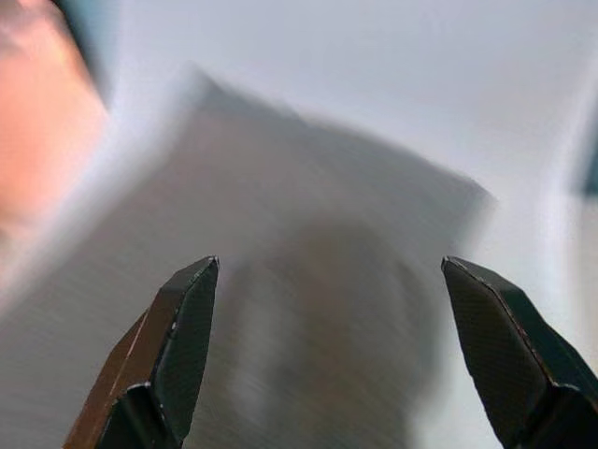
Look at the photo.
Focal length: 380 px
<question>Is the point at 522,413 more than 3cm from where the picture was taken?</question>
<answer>Yes</answer>
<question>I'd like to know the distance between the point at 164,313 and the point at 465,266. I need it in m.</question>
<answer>Approx. 0.08m</answer>
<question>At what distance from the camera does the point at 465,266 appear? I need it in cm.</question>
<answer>Approx. 10cm</answer>
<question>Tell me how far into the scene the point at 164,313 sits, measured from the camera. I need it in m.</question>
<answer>Approx. 0.08m</answer>
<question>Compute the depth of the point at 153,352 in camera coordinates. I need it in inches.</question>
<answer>Approx. 3in</answer>
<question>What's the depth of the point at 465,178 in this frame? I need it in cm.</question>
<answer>Approx. 27cm</answer>
